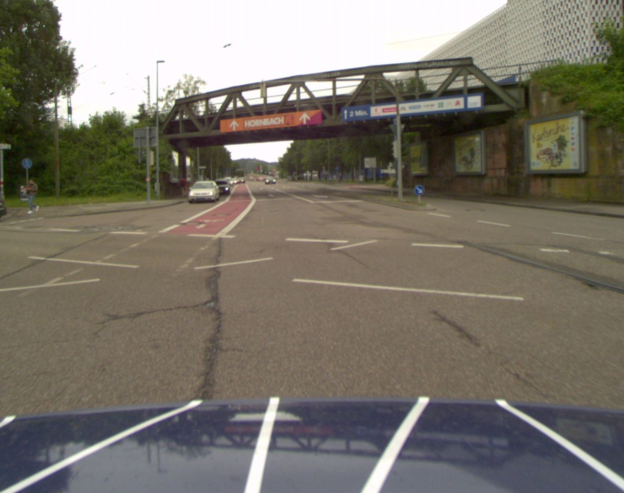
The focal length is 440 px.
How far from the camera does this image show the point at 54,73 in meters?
29.9

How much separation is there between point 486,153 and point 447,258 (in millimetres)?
21788

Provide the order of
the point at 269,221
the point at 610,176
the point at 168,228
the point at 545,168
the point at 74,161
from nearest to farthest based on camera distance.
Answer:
1. the point at 168,228
2. the point at 269,221
3. the point at 610,176
4. the point at 545,168
5. the point at 74,161

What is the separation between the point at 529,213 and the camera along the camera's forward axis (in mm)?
19950

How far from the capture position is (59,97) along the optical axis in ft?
104

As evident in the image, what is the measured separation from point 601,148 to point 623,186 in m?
2.00

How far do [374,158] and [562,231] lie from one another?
214 feet

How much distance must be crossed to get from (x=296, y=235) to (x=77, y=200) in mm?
20224

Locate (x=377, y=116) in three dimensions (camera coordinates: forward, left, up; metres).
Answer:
(28.90, -4.29, 8.67)

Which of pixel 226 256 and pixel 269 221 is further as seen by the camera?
pixel 269 221

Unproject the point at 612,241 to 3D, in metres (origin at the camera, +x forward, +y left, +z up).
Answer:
(11.12, -6.97, 0.20)

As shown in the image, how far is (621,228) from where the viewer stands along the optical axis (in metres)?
14.1

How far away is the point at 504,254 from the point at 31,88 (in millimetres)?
33554

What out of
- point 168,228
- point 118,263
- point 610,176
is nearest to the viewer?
point 118,263

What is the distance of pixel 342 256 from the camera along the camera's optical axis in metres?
9.53

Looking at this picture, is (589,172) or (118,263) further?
(589,172)

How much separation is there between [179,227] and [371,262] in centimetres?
847

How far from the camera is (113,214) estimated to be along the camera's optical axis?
21683 millimetres

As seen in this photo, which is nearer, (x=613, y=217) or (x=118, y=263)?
(x=118, y=263)

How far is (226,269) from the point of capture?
26.6ft

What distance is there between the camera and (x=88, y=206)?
2475 cm

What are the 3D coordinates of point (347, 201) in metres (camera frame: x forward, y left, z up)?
(28.54, -2.13, 2.95)

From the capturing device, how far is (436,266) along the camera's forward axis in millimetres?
8417
